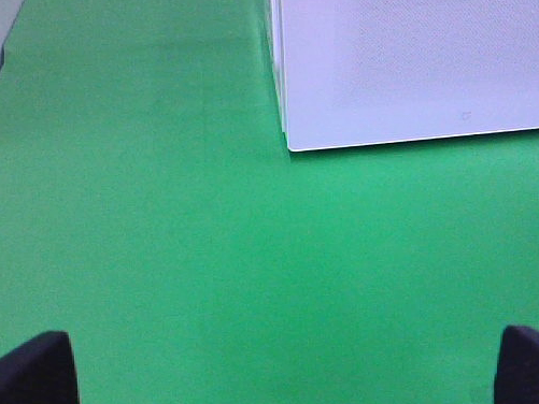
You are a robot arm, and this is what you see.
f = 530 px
Where is the green cloth at (161, 262) left-right relative to the gripper fingers, and how far? Use centimeters. Use signs: + is left.

10.7

How much more forward travel do the fingers need to be level with the green cloth at (161, 262)? Use centimeters.

32.7

